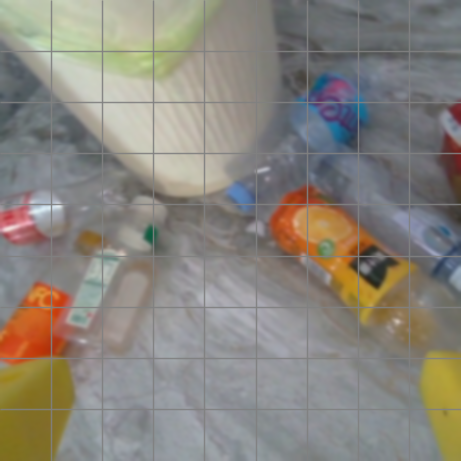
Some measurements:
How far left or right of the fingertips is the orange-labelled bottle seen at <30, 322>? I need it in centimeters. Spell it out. Twenty centimetres left
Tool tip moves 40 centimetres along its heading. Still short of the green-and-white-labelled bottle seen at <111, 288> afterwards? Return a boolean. False
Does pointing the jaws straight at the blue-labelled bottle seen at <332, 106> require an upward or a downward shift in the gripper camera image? Up
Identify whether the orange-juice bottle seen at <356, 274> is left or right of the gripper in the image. Right
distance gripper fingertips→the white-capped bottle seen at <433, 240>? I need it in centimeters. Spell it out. Twenty-six centimetres
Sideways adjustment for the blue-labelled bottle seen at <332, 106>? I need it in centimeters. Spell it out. Nine centimetres right
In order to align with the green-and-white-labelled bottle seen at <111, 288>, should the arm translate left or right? Left
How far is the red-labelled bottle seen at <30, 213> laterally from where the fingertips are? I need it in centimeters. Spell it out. Twenty-four centimetres left
